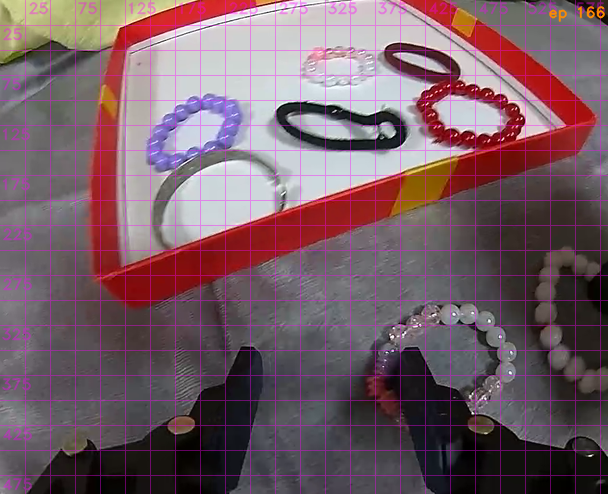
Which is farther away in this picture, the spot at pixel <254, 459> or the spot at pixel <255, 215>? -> The spot at pixel <255, 215>, by depth.
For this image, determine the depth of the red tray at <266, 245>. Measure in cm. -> Roughly 14.1 centimeters from the viewpoint.
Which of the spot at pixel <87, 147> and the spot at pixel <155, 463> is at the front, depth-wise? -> Should be the spot at pixel <155, 463>.
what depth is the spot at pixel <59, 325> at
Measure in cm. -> About 14.2 centimeters.
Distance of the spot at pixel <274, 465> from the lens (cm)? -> I'd say 10.9 centimeters.
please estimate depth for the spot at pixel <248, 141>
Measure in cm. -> Roughly 18.8 centimeters from the viewpoint.
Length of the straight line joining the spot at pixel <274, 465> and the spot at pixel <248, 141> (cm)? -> I get 15.4 centimeters.
